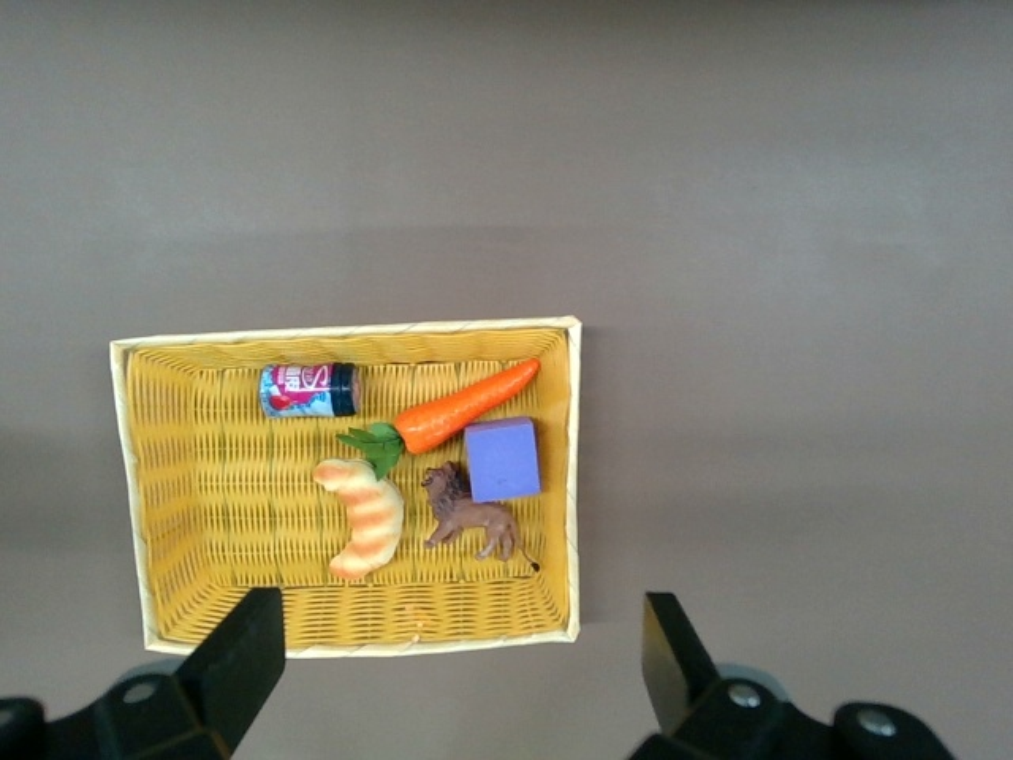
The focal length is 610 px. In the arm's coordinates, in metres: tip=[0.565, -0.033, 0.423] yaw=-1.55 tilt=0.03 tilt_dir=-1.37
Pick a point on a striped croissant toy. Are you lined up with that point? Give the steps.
Striped croissant toy: pixel (374, 505)
Where the gripper would land: (480, 401)
Error right in the image ≈ -0.098 m
Error up in the image ≈ -0.093 m
Image right, in the arm's axes = (cos(yaw), sin(yaw)) = (cos(-1.55), sin(-1.55)) = (0.021, -1.000)
Image up, in the arm's axes = (-sin(yaw), cos(yaw)) = (1.000, 0.021)
Move = error right × image right + error up × image up = -0.098 × (0.021, -1.000) + (-0.093) × (1.000, 0.021) = (-0.095, 0.096) m
Goal = tip + move = (0.565, -0.033) + (-0.095, 0.096) = (0.470, 0.063) m
Distance to move = √((-0.095)² + 0.096²) = 0.135 m
Lined up (within 0.02 m)? 0.135 ≥ 0.02, so no
